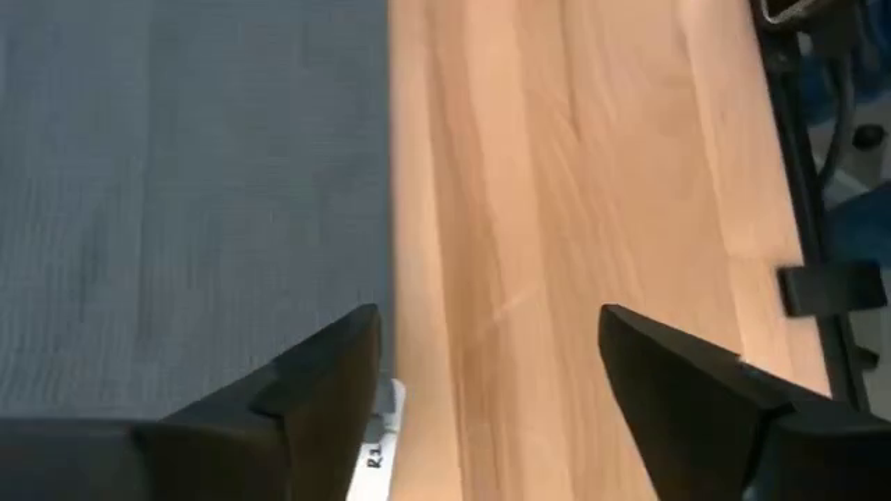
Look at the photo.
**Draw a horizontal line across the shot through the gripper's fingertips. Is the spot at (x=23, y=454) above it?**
No.

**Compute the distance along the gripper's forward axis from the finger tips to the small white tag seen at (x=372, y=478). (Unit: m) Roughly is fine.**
It's 0.04 meters.

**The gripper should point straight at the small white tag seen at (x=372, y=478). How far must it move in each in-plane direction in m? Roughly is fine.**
0.04 meters left and 0.09 meters down, then it's aligned.

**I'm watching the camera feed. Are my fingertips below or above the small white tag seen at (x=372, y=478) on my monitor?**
In the photo, the fingertips are above the small white tag seen at (x=372, y=478).

